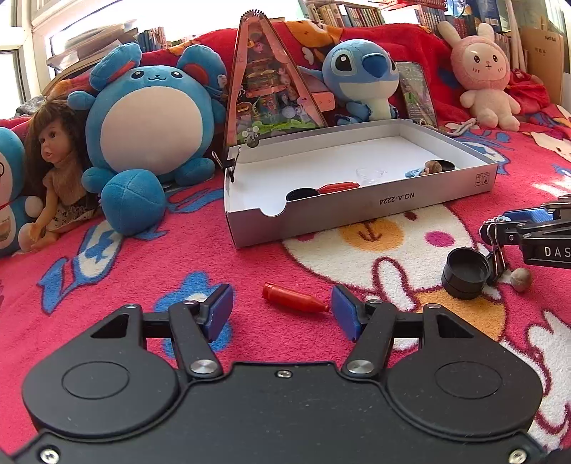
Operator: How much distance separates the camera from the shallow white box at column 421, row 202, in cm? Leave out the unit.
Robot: 22.9
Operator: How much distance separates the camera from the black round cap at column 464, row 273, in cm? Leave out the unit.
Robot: 14.5
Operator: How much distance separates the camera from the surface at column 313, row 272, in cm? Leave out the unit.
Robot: 19.0
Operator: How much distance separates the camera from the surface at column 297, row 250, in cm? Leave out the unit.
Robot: 21.3
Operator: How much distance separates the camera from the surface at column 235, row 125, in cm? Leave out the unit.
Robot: 38.6
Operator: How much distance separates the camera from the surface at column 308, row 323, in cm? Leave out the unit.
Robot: 15.4
